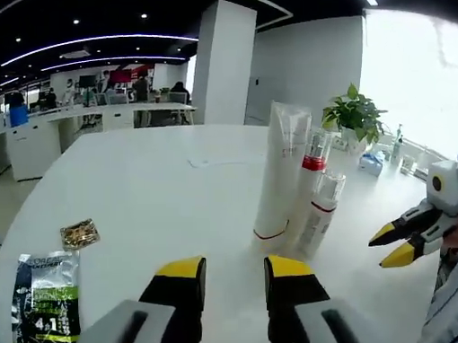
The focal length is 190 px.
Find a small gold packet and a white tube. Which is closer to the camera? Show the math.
Small gold packet: pixel (78, 235), depth ≈ 20.0 cm
White tube: pixel (290, 120), depth ≈ 17.7 cm
Depths: 17.7 < 20.0
Answer: white tube
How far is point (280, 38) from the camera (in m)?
2.770
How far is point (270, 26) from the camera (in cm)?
291.6
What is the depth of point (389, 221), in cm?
31.0
